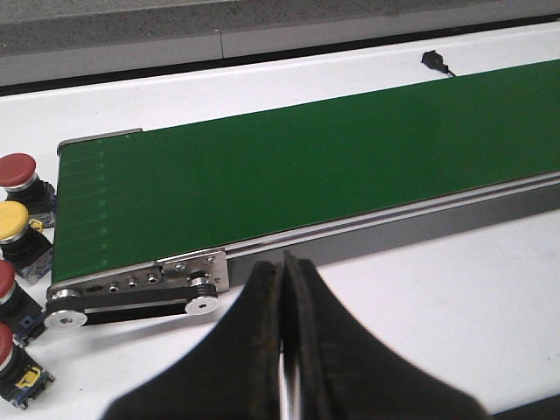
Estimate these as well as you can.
Estimate the extra distance from the camera to point (x=237, y=88) compared with point (x=136, y=313).
(A) 0.333 m
(B) 0.169 m
(C) 0.237 m
(D) 0.121 m
Answer:
(C) 0.237 m
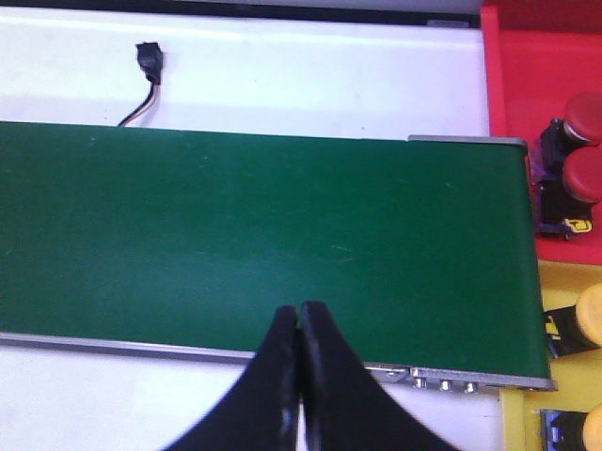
Estimate the extra distance from the camera to point (x=564, y=431) compared with point (x=351, y=393).
(A) 0.196 m
(B) 0.051 m
(C) 0.100 m
Answer:
(A) 0.196 m
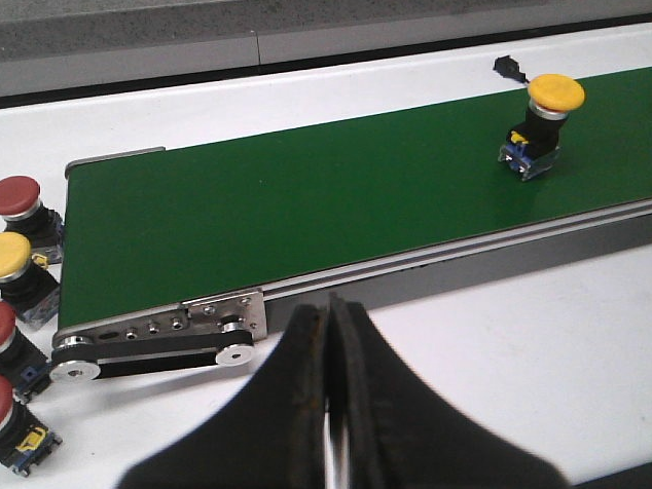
Estimate the extra distance from the camera to point (x=60, y=42) compared with point (x=178, y=427).
(A) 0.072 m
(B) 0.155 m
Answer:
(B) 0.155 m
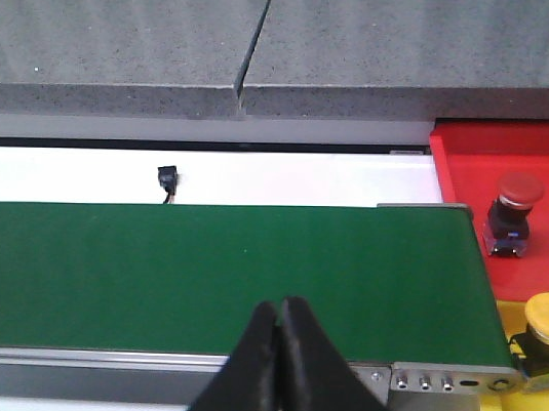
Estimate the extra distance from the camera to point (x=111, y=109) compared with point (x=241, y=348).
(A) 0.502 m
(B) 0.246 m
(C) 0.120 m
Answer:
(A) 0.502 m
